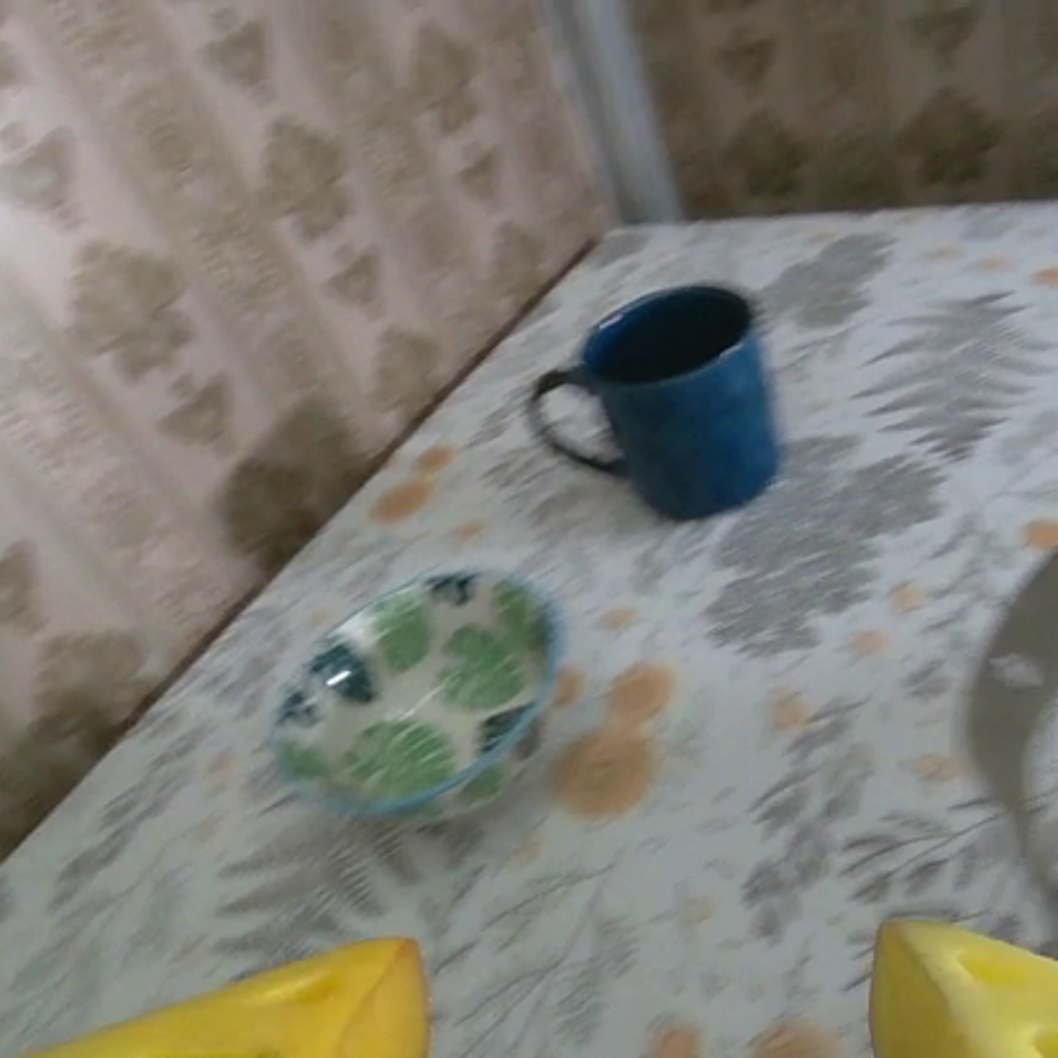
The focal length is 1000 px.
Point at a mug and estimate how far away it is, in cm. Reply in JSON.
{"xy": [672, 395], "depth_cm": 44.5}
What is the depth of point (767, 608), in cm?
44.4
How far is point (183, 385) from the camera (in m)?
0.54
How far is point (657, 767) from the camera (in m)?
0.40
